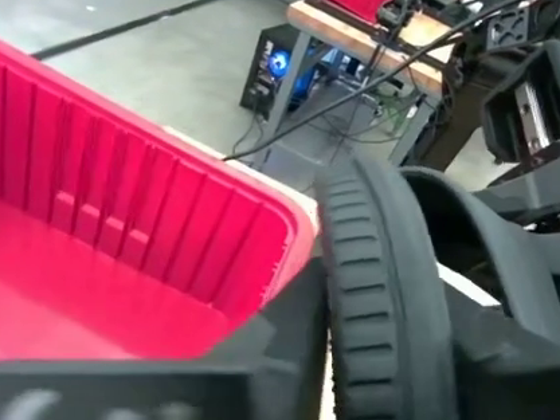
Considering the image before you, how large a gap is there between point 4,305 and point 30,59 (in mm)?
259

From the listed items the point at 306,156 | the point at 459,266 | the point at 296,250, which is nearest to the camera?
the point at 459,266

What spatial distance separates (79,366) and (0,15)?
320.2 centimetres

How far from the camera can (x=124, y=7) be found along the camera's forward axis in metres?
3.17

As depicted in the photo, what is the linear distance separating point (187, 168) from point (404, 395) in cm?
41.3

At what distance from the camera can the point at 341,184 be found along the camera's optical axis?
0.316ft

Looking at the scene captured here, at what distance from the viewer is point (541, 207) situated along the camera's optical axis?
0.559 ft

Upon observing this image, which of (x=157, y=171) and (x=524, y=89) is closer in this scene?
(x=524, y=89)

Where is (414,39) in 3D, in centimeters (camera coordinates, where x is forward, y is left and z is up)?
(173.1, -55.5, 70.5)

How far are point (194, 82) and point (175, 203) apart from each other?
2.39 meters

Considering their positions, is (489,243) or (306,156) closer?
(489,243)

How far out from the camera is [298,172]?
6.786 ft

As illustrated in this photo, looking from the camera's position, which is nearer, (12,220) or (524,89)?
(524,89)

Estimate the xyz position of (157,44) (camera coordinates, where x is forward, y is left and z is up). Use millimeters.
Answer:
(2920, 794, 1087)

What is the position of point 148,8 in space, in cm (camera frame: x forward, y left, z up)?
(327.0, 96.1, 148.6)

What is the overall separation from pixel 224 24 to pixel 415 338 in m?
3.77

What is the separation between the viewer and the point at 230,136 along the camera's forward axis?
2.43 meters

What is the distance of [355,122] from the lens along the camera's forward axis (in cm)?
251.4

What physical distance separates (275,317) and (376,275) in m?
0.02

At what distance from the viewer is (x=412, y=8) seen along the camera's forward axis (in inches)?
60.71

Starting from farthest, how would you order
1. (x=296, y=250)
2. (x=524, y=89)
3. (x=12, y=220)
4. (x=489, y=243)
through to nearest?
(x=12, y=220)
(x=296, y=250)
(x=524, y=89)
(x=489, y=243)

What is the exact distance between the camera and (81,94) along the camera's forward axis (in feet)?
1.50

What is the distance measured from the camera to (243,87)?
285.1 cm
